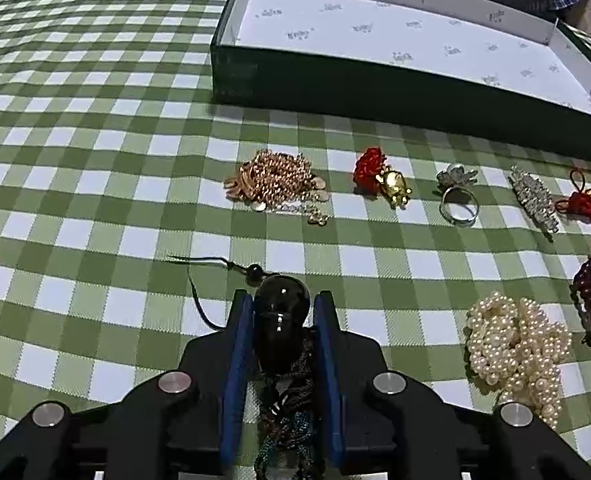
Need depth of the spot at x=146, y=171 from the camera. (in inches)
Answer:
It's 6.9 inches away.
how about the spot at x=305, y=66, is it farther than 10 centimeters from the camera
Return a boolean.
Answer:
True
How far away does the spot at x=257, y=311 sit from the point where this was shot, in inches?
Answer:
The camera is 4.7 inches from the spot at x=257, y=311.
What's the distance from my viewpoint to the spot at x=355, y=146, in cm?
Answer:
Looks like 20.5 centimeters.
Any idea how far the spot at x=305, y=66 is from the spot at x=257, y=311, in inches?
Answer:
approx 5.1 inches
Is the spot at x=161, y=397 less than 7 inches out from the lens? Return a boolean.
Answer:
True
